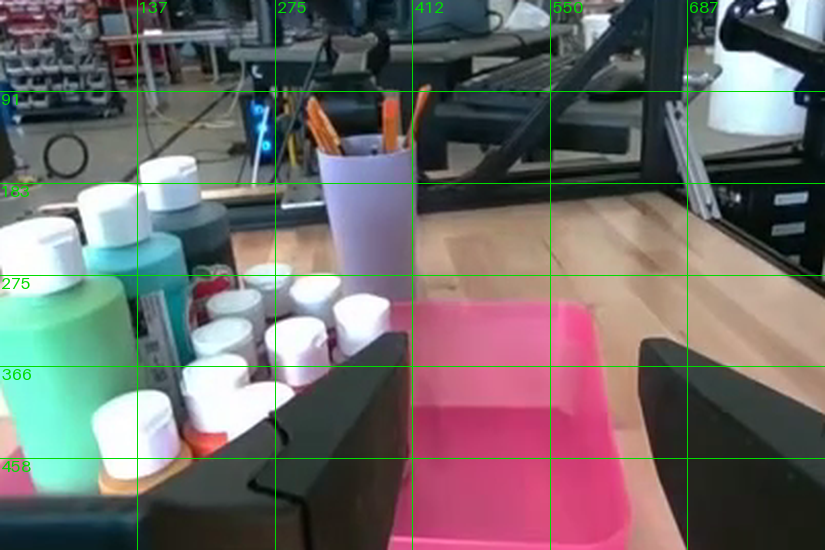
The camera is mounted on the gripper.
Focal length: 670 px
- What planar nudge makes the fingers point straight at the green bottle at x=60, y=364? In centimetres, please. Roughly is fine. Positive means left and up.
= (15, -6)
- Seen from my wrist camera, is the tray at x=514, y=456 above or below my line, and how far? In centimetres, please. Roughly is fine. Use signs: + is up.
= -15
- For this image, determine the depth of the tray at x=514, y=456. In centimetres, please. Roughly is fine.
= 32
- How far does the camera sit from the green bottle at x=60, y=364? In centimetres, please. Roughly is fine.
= 23
